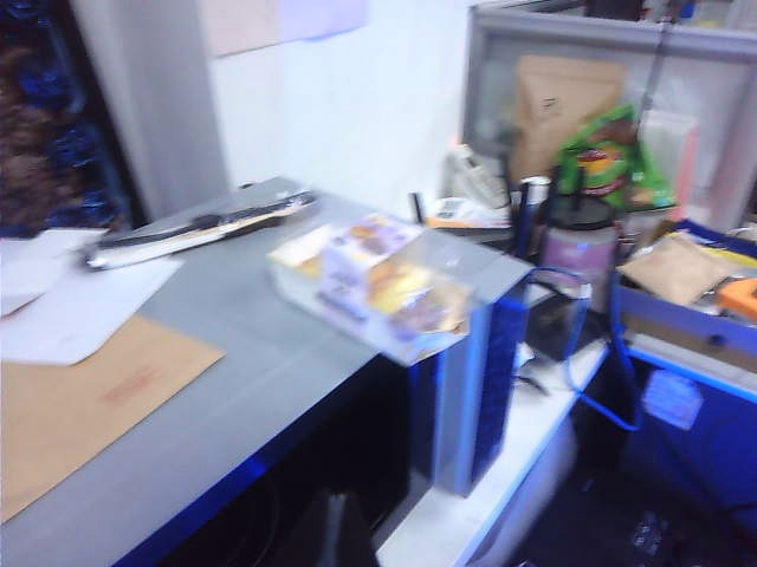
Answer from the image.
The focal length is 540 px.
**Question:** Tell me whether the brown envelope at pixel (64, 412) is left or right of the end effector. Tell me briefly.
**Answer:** Left, I think.

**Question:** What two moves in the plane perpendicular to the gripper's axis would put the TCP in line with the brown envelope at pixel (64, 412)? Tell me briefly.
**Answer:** Move the gripper 176 millimeters left and 132 millimeters down.

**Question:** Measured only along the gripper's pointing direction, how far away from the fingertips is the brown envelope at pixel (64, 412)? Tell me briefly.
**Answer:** I'd say 166 millimeters.

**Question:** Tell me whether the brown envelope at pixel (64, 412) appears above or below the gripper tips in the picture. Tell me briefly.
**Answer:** The brown envelope at pixel (64, 412) appears above the gripper tips in the picture.

